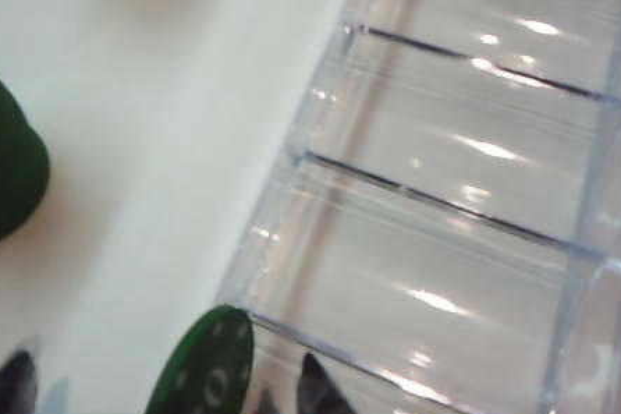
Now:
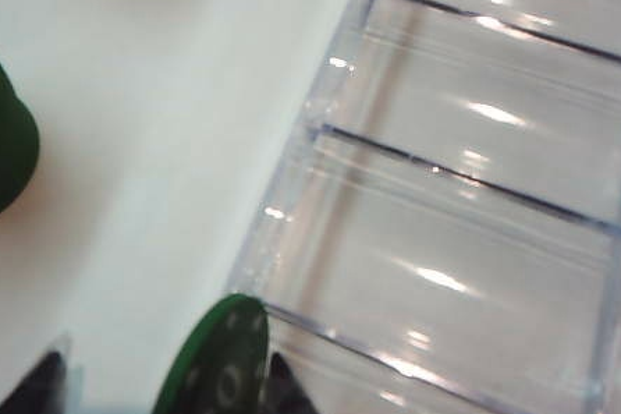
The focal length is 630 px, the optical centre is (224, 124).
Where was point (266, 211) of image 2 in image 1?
[253, 230]
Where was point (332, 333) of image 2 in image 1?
[311, 341]
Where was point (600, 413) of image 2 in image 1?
[553, 412]
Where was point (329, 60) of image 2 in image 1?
[312, 91]
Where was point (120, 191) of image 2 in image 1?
[122, 212]
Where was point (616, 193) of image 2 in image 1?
[573, 212]
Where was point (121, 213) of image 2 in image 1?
[124, 233]
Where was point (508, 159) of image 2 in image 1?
[476, 181]
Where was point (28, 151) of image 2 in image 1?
[39, 176]
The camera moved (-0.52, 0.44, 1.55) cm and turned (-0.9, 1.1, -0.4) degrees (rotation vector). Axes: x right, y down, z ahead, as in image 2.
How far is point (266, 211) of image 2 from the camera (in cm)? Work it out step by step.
Same point in image 1: (253, 230)
Lens distortion: small
Corrected for the turn = (253, 230) rotated by (0.9, -1.1, 0.4) degrees = (240, 220)
Shift in x = 240 - 266 = -26 px
Pixels from centre = 240 - 224 = 16 px
Depth = (focal length * move right - pixels from centre * move ahead) / shift = (630 * (-0.52) - 16 * 1.55) / (-26) = (-327.6 - 24.8) / (-26) = -352.4 / (-26) = 13.6 cm
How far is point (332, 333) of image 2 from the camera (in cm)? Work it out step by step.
Same point in image 1: (311, 341)
Lens distortion: small
Corrected for the turn = (311, 341) rotated by (0.9, -1.1, 0.4) degrees = (297, 330)
Shift in x = 297 - 332 = -35 px
Pixels from centre = 297 - 224 = 73 px
Depth = (focal length * move right - pixels from centre * move ahead) / shift = (630 * (-0.52) - 73 * 1.55) / (-35) = (-327.6 - 113.15) / (-35) = -440.75 / (-35) = 12.6 cm
